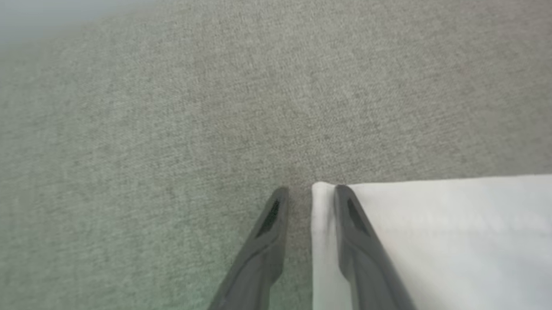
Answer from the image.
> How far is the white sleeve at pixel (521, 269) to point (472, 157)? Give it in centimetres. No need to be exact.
4 centimetres.
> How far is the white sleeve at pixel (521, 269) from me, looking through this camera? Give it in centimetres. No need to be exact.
7 centimetres.
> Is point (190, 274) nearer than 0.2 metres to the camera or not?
Yes.
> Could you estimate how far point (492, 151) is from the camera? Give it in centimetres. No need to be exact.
9 centimetres.
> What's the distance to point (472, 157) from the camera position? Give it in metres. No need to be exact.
0.09 metres.
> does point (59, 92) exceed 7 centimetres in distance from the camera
Yes.
